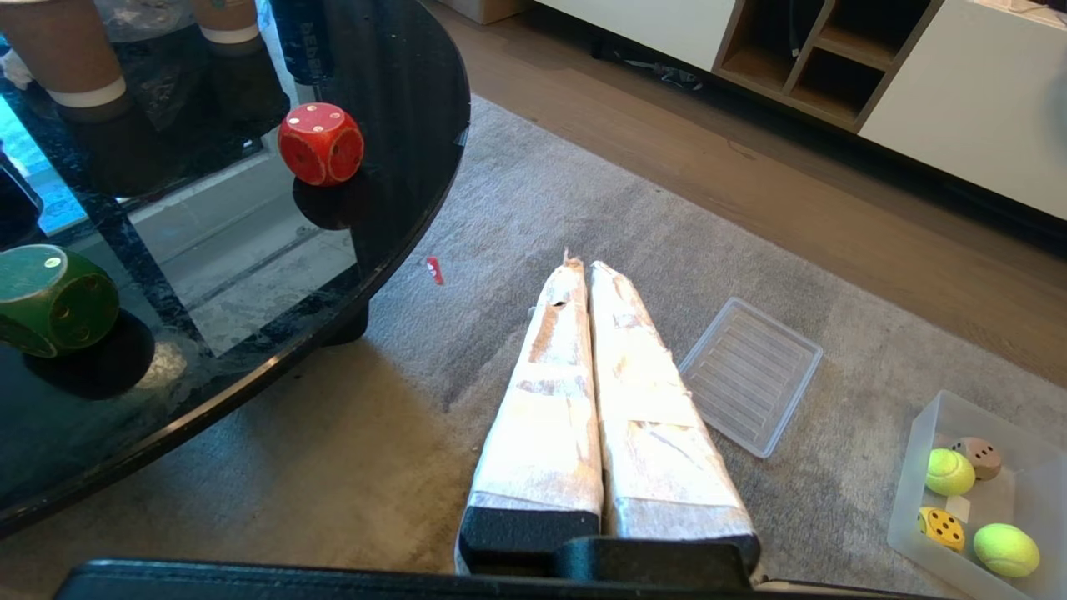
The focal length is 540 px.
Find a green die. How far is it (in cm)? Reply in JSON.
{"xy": [52, 298], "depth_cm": 29.4}
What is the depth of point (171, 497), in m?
0.686
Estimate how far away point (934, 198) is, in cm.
131.2
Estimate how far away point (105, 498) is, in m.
0.674
